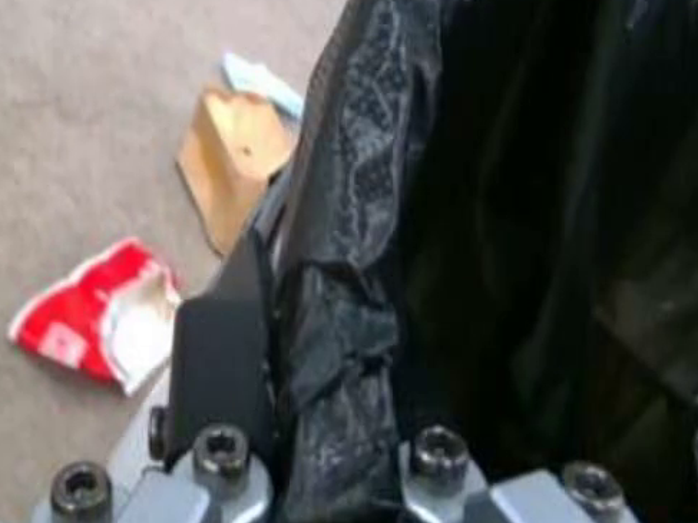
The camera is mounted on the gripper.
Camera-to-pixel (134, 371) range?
Approximately 0.583 metres.

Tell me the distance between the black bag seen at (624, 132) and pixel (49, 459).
Approximately 0.464 metres.

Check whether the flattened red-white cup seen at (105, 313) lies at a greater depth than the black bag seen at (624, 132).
Yep.

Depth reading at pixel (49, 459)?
Approximately 0.514 metres.

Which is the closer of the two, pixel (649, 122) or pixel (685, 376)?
Pixel (649, 122).

